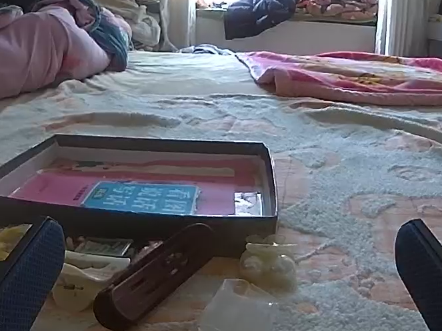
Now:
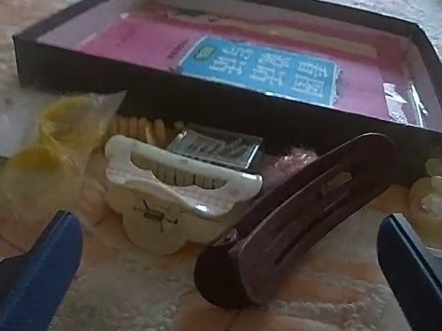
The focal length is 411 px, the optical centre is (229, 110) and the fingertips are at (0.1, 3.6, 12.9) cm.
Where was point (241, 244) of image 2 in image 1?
[114, 289]
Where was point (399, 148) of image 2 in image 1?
[219, 231]
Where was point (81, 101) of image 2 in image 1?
[18, 229]
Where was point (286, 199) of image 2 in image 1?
[142, 267]
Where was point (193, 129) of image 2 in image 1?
[90, 240]
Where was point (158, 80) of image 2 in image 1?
[68, 212]
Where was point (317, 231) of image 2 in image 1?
[167, 285]
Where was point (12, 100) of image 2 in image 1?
out of view
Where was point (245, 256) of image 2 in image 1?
[115, 293]
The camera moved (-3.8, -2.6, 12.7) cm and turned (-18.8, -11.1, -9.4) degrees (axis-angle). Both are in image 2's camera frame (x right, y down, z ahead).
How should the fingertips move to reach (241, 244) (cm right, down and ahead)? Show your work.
Same point in image 1: (114, 289)
Lens distortion: too large to triangulate
Depth ≈ 13.9 cm
Right of the camera ≈ 0.4 cm
Down from the camera ≈ 4.7 cm
Offset = (right, down, depth) - fingertips = (0.4, 4.7, 13.9) - (0.1, 3.6, 12.9) = (0.3, 1.1, 1.0) cm
Would closing now pinch that exact spot? maybe
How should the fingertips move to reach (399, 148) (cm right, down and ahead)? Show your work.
Same point in image 1: (219, 231)
Lens distortion: too large to triangulate
Depth ≈ 21.2 cm
Right of the camera ≈ 9.4 cm
Down from the camera ≈ 2.1 cm
Offset = (right, down, depth) - fingertips = (9.4, 2.1, 21.2) - (0.1, 3.6, 12.9) = (9.3, -1.5, 8.3) cm
Would closing now pinch that exact spot? no
